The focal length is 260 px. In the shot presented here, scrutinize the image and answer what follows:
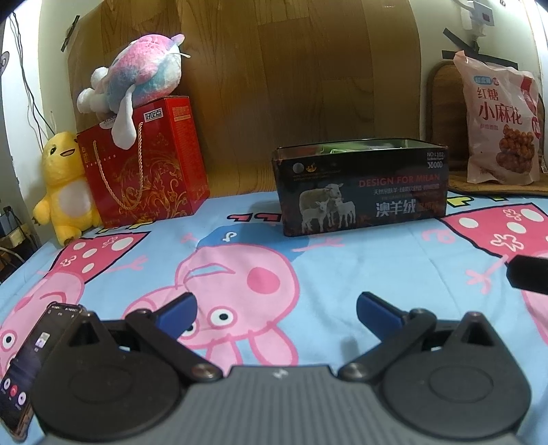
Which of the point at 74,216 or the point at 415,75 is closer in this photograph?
the point at 415,75

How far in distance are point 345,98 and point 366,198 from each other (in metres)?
0.218

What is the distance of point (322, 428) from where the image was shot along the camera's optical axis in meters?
0.041

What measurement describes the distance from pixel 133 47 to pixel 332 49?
31.2 cm

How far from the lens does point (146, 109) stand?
31.4cm

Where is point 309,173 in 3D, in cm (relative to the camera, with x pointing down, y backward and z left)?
(-6.0, -24.2, -2.8)

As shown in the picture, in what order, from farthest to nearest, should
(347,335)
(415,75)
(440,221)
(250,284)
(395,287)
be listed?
1. (415,75)
2. (440,221)
3. (250,284)
4. (395,287)
5. (347,335)

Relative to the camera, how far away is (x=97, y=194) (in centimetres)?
37.8

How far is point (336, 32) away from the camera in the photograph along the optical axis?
11.57 inches

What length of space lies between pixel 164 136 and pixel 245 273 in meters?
0.259

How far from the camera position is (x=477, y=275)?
6.29 inches

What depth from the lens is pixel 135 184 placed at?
0.366 metres

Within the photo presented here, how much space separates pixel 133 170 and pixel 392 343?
0.420 metres

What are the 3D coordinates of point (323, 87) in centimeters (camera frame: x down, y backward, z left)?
(-24.0, -35.9, -6.9)

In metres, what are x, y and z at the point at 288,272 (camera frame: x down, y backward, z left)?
(0.032, -0.216, -0.007)

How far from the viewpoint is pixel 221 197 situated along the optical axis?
1.438 ft

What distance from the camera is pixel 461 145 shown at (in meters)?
0.356

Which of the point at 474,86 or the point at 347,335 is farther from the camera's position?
the point at 474,86

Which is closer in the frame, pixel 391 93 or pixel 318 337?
pixel 318 337

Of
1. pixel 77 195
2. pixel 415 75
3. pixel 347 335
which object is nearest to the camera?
pixel 347 335

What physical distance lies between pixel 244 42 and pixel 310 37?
11.2 cm

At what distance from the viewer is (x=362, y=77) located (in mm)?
333

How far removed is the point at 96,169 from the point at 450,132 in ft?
2.084
